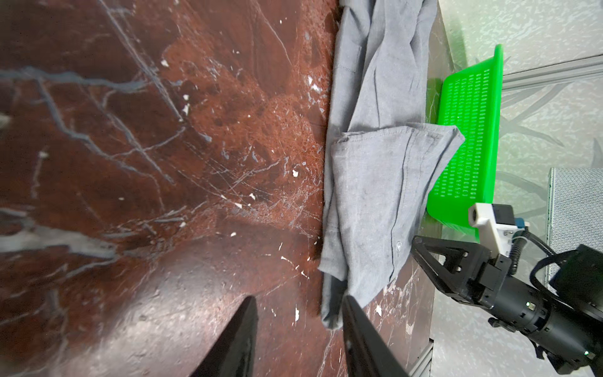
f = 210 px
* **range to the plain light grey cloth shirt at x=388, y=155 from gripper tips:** 0.181 metres
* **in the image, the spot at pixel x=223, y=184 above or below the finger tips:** above
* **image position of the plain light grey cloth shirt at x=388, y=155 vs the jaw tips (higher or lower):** higher
